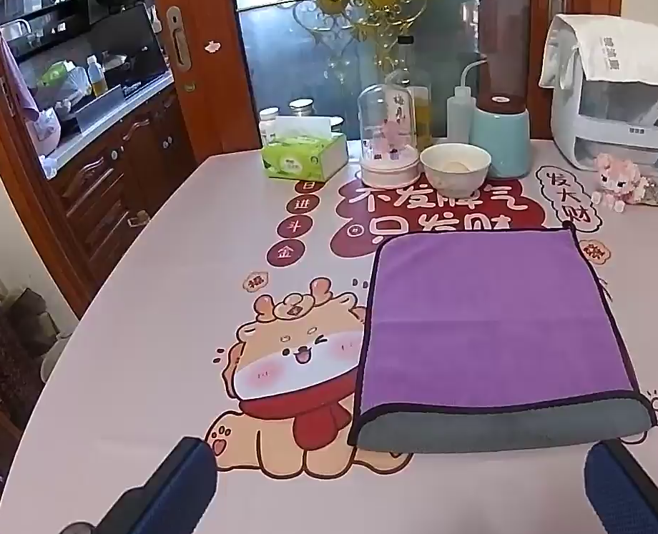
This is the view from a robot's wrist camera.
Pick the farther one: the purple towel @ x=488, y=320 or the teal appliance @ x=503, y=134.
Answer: The teal appliance.
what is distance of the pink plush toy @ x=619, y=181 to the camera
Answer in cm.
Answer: 58.7 centimetres.
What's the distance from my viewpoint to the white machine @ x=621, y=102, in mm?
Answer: 628 millimetres.
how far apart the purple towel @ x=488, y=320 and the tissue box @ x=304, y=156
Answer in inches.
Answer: 18.1 inches.
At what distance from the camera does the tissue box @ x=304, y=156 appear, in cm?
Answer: 77.3 centimetres.
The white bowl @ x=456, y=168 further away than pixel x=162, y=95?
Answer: No.
